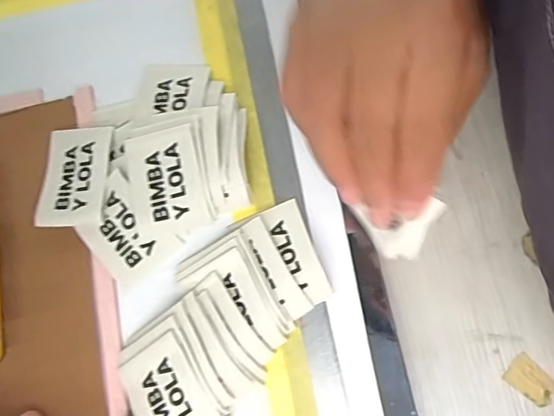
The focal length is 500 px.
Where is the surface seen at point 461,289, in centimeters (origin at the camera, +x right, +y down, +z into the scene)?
(10.0, 4.4, 27.2)

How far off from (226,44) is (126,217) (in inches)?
4.63

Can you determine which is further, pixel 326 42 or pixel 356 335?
pixel 356 335

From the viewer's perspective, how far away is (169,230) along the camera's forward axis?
0.874 ft

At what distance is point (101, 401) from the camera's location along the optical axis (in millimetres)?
264

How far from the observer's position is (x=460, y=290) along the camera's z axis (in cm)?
27.2

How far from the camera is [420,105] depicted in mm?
184

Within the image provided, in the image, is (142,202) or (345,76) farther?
(142,202)

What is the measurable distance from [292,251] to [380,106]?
97 mm

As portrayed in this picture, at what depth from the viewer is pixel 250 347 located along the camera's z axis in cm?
25.0

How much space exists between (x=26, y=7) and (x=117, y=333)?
21.6 centimetres

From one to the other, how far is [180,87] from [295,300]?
0.448ft

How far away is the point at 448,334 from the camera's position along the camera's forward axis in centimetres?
26.9

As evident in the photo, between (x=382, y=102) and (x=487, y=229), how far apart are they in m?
0.13

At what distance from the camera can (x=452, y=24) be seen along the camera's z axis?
7.01 inches

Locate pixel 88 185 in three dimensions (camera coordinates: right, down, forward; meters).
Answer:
(-0.105, -0.012, 0.278)

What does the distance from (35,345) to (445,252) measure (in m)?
0.23

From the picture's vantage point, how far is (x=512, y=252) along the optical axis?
10.71 inches

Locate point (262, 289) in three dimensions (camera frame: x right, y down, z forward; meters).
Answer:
(-0.007, 0.041, 0.254)

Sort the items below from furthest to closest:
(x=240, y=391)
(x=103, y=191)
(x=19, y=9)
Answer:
(x=19, y=9)
(x=103, y=191)
(x=240, y=391)

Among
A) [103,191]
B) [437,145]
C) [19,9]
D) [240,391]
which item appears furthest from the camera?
[19,9]

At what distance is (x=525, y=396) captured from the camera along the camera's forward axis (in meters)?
0.26
